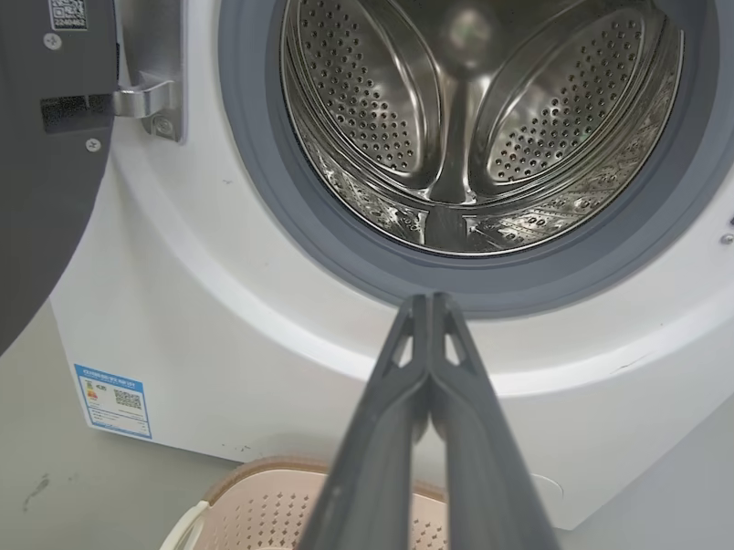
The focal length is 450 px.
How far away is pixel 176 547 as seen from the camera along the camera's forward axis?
350 mm

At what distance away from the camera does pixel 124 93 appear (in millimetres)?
282

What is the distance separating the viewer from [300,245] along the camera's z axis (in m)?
0.37

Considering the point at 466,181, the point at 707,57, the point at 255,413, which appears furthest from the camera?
the point at 466,181

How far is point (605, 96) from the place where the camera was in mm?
613

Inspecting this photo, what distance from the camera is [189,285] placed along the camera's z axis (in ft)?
1.28

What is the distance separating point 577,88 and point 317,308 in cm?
50.3

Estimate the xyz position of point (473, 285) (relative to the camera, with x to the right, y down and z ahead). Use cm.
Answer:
(9.3, 0.9, 38.7)

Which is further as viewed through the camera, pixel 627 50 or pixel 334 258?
pixel 627 50

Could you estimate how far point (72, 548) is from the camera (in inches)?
19.07

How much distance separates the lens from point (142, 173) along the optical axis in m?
0.35

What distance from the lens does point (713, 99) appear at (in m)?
0.25

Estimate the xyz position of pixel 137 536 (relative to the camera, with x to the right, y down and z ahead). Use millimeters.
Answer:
(-241, 277, 500)

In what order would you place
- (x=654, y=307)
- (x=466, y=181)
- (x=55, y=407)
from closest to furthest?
(x=654, y=307) < (x=55, y=407) < (x=466, y=181)

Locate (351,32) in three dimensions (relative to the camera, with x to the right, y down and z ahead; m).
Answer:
(-0.021, -0.336, 0.632)

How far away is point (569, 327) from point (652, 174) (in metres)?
0.14

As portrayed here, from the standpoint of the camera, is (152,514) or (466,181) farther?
(466,181)

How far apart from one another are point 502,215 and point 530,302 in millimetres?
367

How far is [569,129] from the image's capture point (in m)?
0.65

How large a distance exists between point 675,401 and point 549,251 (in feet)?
0.61

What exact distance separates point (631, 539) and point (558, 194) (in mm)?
518

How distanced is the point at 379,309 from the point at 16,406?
1.602 feet

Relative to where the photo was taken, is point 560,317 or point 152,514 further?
point 152,514
